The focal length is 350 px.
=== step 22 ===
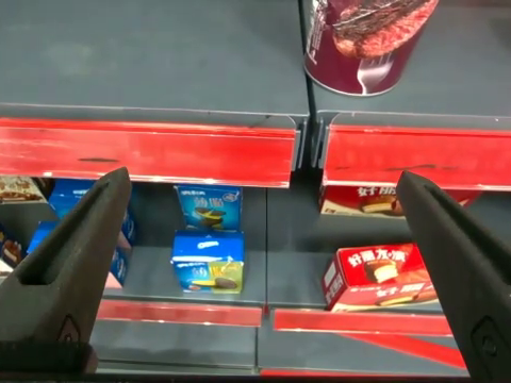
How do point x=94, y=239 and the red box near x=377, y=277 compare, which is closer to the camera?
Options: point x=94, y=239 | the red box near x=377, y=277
point x=94, y=239
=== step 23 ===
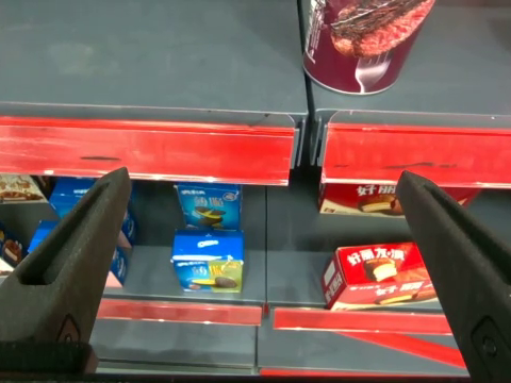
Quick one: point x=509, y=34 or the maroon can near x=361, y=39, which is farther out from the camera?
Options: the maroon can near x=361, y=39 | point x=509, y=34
point x=509, y=34
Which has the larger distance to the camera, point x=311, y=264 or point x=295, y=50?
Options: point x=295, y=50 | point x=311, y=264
point x=311, y=264
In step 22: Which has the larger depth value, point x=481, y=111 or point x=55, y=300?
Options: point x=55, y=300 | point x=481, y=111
point x=481, y=111
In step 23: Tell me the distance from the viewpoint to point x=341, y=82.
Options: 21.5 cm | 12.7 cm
21.5 cm
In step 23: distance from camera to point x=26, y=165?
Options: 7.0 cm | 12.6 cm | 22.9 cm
22.9 cm
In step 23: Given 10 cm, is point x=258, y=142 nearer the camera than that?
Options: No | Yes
No
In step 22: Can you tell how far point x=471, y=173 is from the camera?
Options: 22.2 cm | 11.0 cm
22.2 cm
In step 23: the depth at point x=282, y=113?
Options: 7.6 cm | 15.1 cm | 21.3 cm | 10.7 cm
21.3 cm
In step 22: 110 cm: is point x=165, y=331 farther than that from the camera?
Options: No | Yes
No
